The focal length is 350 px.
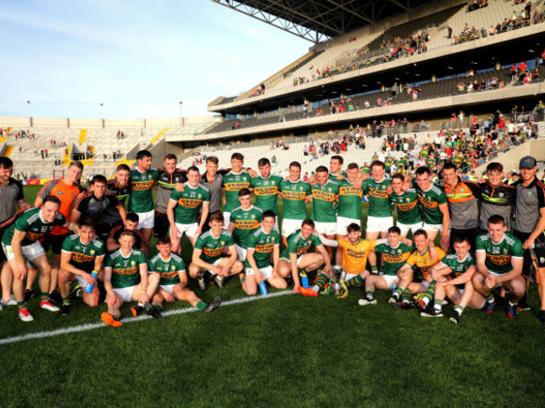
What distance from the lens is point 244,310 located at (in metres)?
5.39

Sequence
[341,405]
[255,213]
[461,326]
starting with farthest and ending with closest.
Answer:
[255,213] → [461,326] → [341,405]

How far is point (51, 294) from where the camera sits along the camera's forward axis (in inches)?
226

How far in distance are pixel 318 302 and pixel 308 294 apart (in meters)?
0.33

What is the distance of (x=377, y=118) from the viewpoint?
113ft

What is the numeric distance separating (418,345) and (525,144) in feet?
64.1

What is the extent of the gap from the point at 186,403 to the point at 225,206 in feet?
17.1

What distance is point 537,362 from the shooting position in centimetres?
398

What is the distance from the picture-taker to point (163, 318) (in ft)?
16.7

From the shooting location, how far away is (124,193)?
6980mm

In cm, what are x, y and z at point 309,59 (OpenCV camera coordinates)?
(534, -2088, 5098)

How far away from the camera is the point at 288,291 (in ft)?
20.6

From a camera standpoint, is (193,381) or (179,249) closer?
(193,381)

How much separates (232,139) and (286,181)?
46.2 metres

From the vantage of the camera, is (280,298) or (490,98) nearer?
(280,298)

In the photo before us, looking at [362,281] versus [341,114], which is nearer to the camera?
[362,281]

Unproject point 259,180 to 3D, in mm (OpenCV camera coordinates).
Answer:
(-277, -510, 7649)

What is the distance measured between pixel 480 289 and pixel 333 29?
48.0 metres

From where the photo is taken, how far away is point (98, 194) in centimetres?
615

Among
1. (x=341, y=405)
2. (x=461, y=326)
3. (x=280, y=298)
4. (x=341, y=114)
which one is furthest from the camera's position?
(x=341, y=114)

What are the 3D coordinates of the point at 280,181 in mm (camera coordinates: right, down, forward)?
(173, -494, 7718)

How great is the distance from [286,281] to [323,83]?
3579 centimetres

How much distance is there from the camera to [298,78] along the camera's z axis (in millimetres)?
43170
